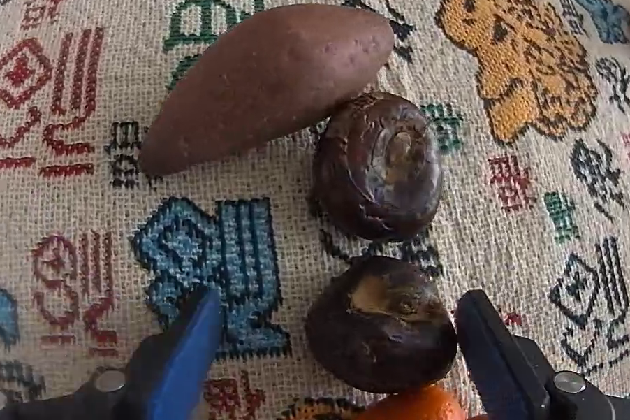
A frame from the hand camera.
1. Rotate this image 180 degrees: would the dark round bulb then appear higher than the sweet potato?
yes
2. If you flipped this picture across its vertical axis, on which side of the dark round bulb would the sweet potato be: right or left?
right
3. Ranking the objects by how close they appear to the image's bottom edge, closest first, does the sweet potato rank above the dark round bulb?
no
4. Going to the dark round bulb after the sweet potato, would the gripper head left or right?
right
